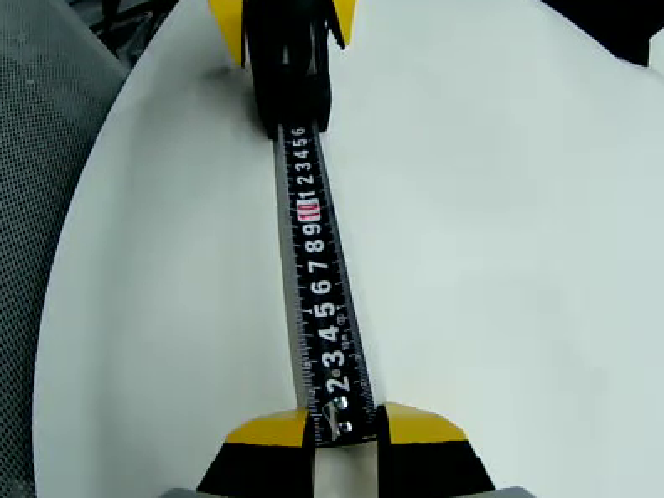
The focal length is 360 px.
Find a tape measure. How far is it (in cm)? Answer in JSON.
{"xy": [316, 274], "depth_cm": 14.7}
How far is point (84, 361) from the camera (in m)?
0.14
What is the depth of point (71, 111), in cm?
22.9
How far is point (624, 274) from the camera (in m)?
0.15
